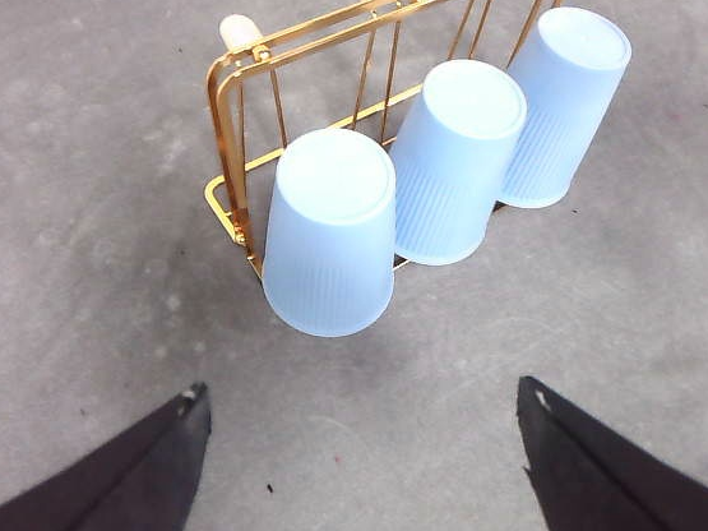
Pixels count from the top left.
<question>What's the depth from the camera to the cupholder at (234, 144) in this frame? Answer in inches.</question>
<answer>12.0 inches.</answer>
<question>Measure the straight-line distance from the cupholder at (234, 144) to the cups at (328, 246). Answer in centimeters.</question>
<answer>9.2 centimeters.</answer>
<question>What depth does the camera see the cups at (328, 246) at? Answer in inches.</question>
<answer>10.0 inches.</answer>
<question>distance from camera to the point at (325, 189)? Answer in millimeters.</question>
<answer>249 millimeters.</answer>
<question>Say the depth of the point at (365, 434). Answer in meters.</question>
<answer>0.373 meters.</answer>
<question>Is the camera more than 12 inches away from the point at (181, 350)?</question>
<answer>Yes.</answer>
